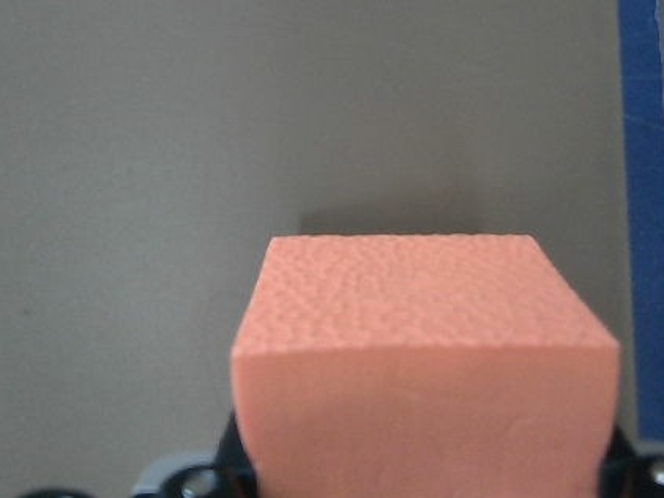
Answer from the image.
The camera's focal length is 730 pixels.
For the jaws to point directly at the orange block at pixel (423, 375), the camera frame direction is up.
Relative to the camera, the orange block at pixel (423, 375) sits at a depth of one hundred fifteen millimetres.
